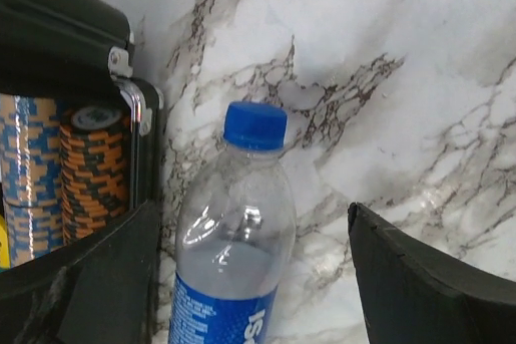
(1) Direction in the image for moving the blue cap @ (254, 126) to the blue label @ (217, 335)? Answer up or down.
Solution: Down
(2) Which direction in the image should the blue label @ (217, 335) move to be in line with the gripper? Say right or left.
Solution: Right
